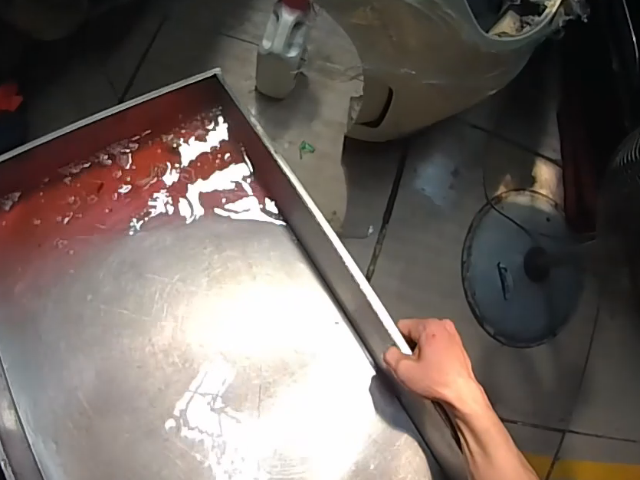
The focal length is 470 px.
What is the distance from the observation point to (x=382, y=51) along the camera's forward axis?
81.0 centimetres

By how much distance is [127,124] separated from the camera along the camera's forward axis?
2.133ft

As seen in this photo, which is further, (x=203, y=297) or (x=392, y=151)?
(x=392, y=151)

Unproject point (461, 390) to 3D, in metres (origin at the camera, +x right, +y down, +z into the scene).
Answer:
(0.144, 0.150, 0.441)

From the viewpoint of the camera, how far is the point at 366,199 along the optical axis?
128.5cm

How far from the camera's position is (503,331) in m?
1.282

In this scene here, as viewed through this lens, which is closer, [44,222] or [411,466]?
[411,466]

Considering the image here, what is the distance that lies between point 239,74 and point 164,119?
0.657m

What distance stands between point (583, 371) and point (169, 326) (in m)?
1.329

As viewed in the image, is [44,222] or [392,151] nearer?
[44,222]

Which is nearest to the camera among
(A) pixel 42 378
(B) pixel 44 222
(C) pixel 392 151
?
(A) pixel 42 378

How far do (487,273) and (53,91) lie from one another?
4.357 feet

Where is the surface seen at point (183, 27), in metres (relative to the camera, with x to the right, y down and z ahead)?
(-0.394, -0.630, 1.264)

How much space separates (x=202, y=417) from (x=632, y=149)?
70.2 cm

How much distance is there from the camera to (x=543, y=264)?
130.2 cm

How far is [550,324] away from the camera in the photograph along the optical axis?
1.302 metres

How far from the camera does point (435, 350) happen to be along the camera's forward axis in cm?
46.7

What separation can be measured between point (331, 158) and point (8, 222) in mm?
871

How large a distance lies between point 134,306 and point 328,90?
94.2cm

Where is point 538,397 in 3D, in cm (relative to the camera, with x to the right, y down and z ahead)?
(69.7, 50.3, 131.3)

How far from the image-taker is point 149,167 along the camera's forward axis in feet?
2.130

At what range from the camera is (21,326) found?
54.2cm

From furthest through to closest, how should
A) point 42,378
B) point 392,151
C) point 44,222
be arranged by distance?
point 392,151
point 44,222
point 42,378
